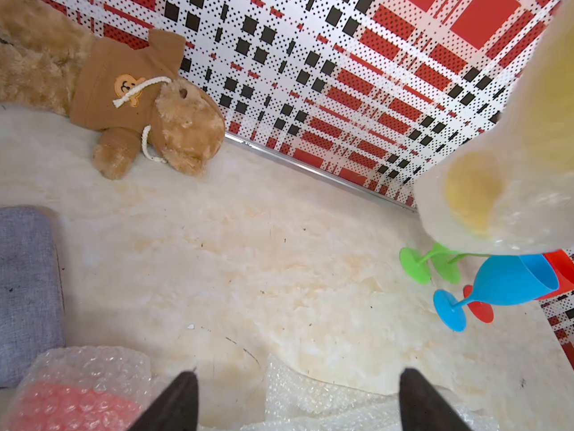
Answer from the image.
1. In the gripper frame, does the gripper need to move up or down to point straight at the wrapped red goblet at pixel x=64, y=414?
down
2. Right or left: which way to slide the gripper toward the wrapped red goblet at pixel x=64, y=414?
left
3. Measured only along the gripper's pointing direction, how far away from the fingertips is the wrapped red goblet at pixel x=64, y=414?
about 55 millimeters
